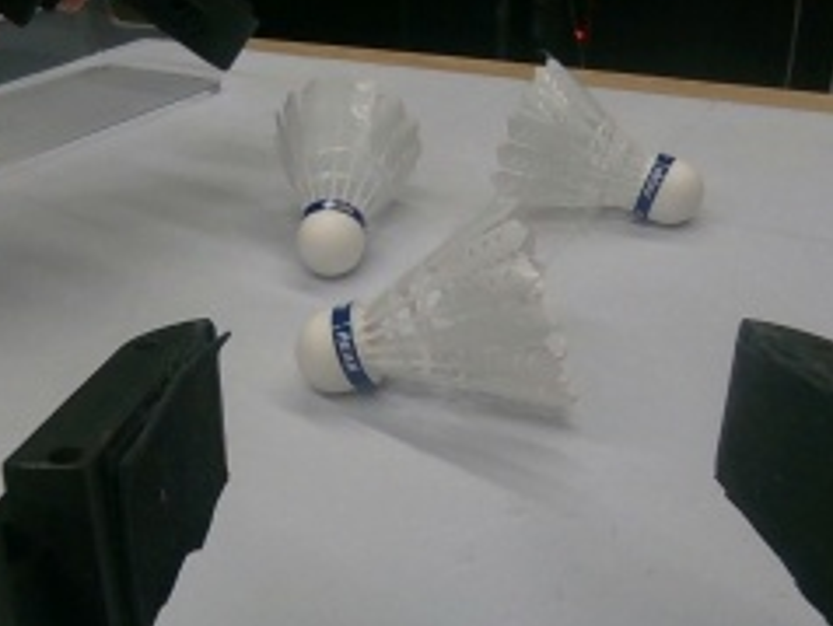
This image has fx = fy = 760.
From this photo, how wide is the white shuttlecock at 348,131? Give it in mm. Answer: 49
